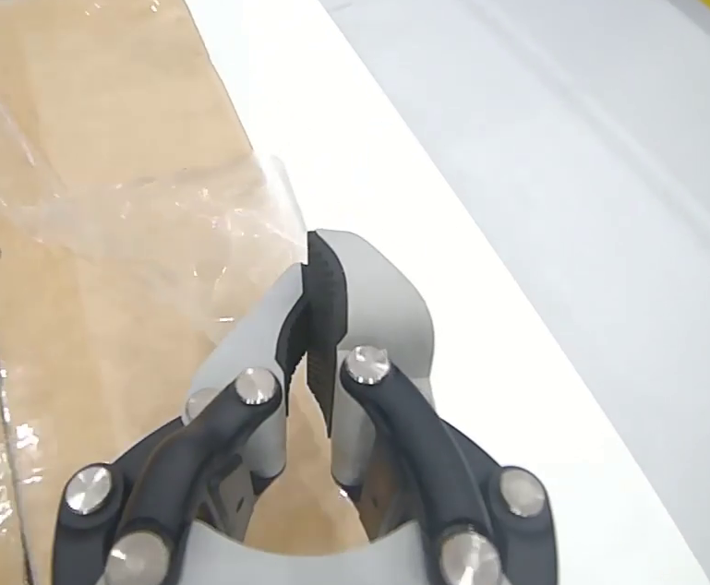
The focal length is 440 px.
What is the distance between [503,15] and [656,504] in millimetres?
1451

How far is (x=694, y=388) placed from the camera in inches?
40.98

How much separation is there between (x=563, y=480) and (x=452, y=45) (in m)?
1.27

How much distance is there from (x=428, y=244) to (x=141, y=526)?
338 mm

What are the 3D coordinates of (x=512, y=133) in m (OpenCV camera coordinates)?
(0.424, -0.421, 1.193)

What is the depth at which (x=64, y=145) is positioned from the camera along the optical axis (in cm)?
19.5

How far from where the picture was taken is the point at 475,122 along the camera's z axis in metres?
1.19

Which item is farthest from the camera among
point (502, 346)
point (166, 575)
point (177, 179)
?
point (502, 346)

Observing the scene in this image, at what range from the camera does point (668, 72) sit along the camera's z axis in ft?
4.50

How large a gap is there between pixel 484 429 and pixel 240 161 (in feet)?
0.84

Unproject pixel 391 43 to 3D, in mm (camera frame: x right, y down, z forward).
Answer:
(103, -710, 1227)

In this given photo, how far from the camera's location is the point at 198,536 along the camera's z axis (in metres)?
0.07

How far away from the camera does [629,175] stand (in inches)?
47.62

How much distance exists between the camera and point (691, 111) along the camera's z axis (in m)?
1.33

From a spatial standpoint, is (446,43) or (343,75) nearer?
(343,75)

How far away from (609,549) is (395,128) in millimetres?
367

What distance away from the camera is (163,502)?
7.0 cm

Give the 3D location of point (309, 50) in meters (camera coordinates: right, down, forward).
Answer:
(-0.049, -0.251, 0.442)

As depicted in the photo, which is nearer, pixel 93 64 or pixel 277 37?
pixel 93 64

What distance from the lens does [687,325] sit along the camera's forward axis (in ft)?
3.57

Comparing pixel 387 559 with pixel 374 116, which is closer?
pixel 387 559

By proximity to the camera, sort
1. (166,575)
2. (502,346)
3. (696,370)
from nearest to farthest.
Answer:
(166,575), (502,346), (696,370)

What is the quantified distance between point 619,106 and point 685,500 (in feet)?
3.35
